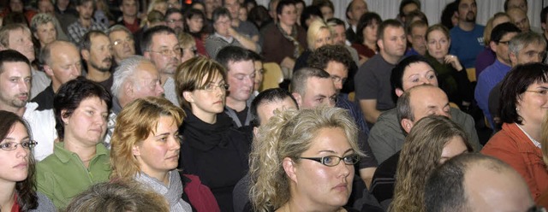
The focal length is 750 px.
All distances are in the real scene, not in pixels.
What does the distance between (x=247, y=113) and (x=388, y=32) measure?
2057 millimetres

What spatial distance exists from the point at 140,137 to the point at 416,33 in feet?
16.9

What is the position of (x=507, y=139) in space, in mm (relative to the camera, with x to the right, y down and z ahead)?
(1112, 161, 3598)

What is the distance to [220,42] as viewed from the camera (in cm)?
712

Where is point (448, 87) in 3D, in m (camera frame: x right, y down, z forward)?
(1.58, -0.17, 6.84)

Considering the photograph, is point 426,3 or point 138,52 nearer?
point 138,52

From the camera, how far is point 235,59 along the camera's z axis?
535 cm

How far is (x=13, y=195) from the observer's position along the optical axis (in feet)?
10.2

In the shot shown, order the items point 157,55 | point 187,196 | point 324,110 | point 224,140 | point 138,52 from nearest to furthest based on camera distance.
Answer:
point 324,110
point 187,196
point 224,140
point 157,55
point 138,52

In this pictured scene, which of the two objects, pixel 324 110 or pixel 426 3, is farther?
pixel 426 3

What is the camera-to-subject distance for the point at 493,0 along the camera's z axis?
10727 mm

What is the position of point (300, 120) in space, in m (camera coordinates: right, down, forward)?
(0.10, 0.06, 2.79)

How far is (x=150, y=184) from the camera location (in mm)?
3369

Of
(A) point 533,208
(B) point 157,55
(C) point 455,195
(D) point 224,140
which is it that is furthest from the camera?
(B) point 157,55

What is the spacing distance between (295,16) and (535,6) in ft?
12.6

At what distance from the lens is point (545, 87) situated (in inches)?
148

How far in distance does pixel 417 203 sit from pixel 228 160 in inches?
57.6

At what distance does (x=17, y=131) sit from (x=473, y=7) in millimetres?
7092

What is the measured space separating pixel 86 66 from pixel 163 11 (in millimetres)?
2740

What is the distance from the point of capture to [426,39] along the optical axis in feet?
24.1

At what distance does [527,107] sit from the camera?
3721 mm

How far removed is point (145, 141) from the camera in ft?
11.2

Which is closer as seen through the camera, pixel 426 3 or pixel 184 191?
pixel 184 191
